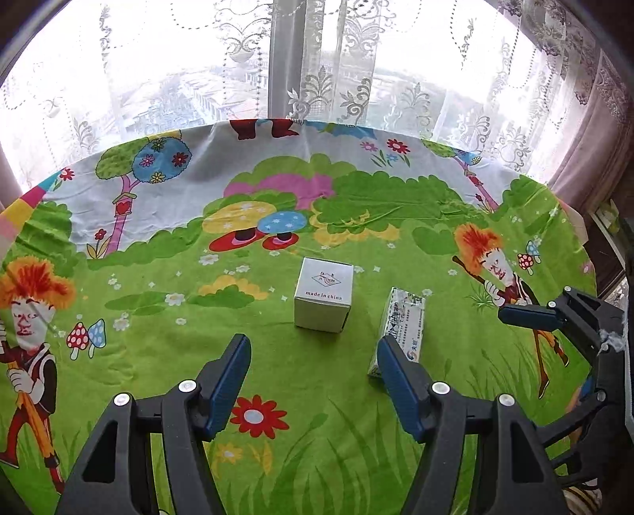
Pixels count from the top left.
ok so pixel (293, 365) and pixel (270, 194), which one is further away from the camera in this shot
Answer: pixel (270, 194)
From this vantage point, how far off is pixel (283, 92) (mm)?
Answer: 341 millimeters
distance from camera to pixel (131, 380) (mm)?
Answer: 146 millimeters
Report the point-to-point distance between pixel (274, 360) and pixel (293, 365). Answer in mm.
Answer: 14 millimeters
So how far away from us is pixel (153, 221) in this picture (mm)?
Answer: 259 millimeters
How far are pixel (283, 92) and pixel (270, 194) from each other (mm)?
Answer: 220 millimeters
